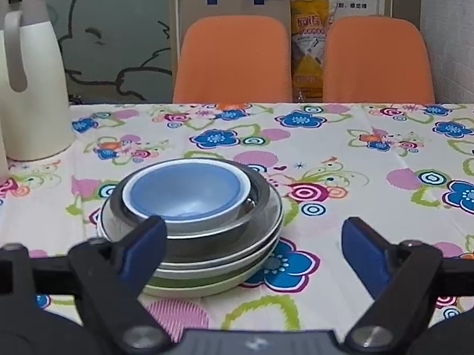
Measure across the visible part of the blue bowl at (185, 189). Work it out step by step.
Real span: about 11.1 cm
Opposite edges: (122, 199), (248, 192)
Apparent span = sqrt((248 - 122)^2 + (199 - 192)^2) = 126 px
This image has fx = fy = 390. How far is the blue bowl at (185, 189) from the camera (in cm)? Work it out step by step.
Depth = focal length * real span / apparent span = 390 * 11.1 / 126 = 34.4 cm
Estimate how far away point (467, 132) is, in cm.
63.0
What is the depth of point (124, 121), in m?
0.694
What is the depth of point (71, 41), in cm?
168.3
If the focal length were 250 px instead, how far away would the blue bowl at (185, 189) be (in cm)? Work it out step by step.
Depth = focal length * real span / apparent span = 250 * 11.1 / 126 = 22.0 cm
